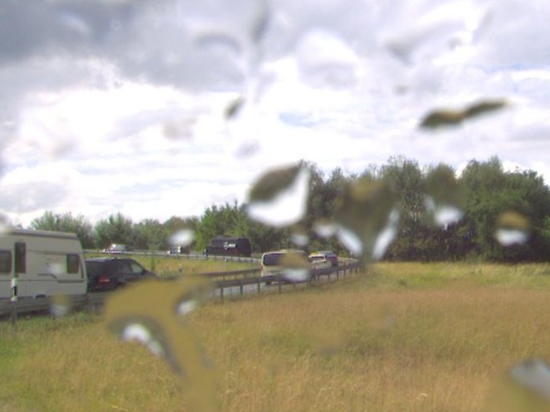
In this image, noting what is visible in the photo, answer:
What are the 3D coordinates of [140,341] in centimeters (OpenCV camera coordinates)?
(-309, 305, 1929)

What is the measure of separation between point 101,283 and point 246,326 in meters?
10.1

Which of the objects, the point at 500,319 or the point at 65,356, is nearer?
the point at 65,356

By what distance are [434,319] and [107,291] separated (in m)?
12.9

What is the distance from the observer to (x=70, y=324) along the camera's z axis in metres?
21.6

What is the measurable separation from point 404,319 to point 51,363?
566 inches

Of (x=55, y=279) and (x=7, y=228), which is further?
(x=55, y=279)

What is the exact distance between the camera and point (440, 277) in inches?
2402

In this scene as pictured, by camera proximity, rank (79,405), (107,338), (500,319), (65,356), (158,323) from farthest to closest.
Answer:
(500,319) → (158,323) → (107,338) → (65,356) → (79,405)

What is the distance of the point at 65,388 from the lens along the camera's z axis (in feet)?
38.6

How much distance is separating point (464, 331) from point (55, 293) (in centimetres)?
1369

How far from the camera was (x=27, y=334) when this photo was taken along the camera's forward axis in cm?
1896

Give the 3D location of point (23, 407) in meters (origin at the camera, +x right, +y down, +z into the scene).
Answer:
(-3.17, 2.47, 10.62)

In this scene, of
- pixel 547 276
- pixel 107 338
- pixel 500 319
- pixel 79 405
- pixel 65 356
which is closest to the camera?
pixel 79 405

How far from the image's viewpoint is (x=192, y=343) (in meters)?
19.5

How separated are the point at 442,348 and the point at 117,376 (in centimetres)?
1032

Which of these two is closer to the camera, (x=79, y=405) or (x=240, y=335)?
(x=79, y=405)

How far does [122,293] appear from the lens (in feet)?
87.7

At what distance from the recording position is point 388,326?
23940 mm

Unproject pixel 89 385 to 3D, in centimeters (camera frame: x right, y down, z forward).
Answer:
(-270, 254, 1217)

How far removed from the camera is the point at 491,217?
256 ft

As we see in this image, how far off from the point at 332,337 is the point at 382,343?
1351 mm

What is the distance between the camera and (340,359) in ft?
60.1
